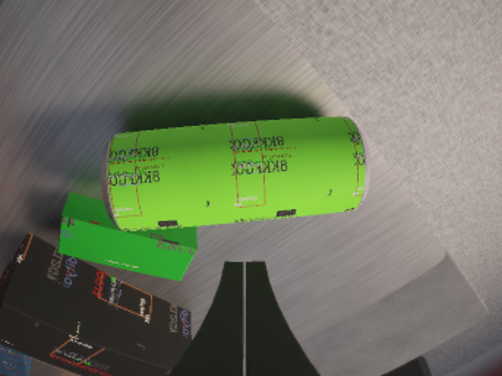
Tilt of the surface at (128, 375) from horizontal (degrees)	0°
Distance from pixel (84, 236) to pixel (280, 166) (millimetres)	134 mm
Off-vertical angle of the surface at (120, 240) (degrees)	89°
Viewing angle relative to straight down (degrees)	40°
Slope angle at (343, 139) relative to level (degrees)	65°
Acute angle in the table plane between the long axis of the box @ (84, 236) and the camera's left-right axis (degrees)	25°
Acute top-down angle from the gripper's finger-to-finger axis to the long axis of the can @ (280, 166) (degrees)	1°
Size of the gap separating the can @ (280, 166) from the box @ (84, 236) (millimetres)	17 mm
